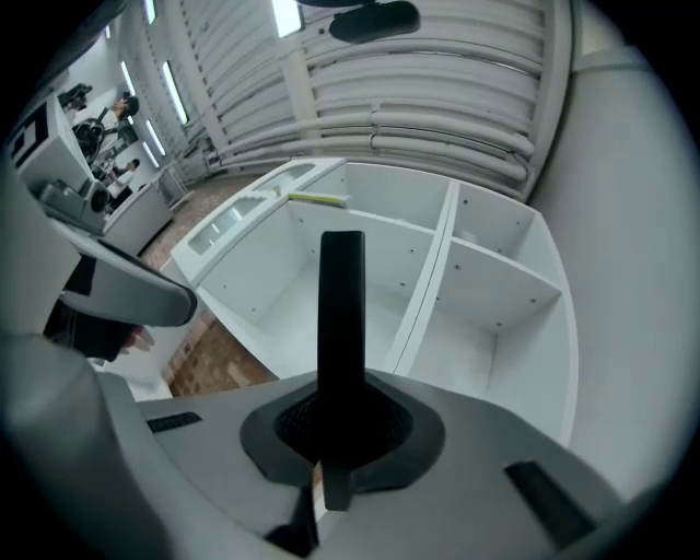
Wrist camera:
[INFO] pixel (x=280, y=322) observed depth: 47.8 centimetres
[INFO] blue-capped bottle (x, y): No blue-capped bottle visible
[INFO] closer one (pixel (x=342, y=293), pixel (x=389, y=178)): Pixel (x=342, y=293)
